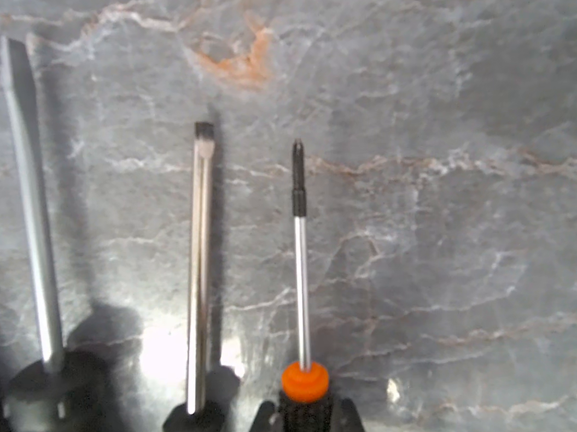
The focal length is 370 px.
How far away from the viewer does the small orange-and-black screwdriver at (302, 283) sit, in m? I'd estimate 0.089 meters.
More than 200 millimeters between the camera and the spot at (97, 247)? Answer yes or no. no
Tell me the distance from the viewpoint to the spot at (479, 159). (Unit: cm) Its depth is about 8.3 centimeters.
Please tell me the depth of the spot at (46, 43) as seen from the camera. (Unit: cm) Close to 8.9 centimeters.
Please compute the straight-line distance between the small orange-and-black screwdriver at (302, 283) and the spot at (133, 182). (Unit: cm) Close to 4.9 centimeters.
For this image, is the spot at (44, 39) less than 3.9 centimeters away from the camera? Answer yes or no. no
